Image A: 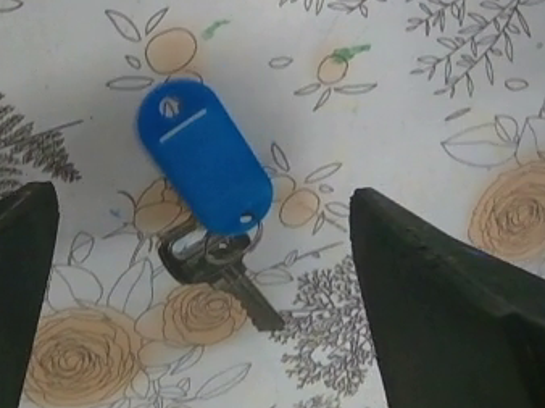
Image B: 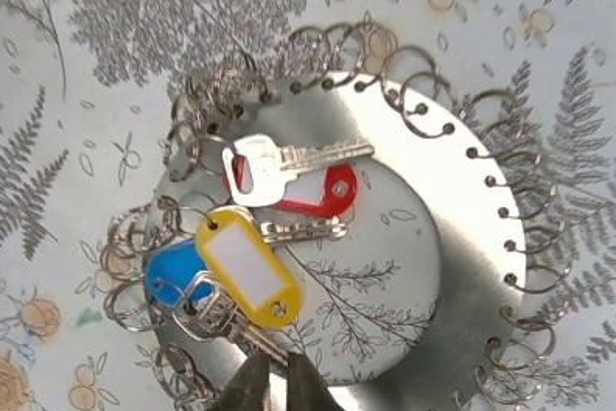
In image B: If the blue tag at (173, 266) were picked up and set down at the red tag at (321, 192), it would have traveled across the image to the right.
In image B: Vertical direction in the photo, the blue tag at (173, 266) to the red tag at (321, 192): up.
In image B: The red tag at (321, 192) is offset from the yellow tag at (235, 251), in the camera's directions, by 1.2 inches to the right, 0.8 inches up and 0.1 inches back.
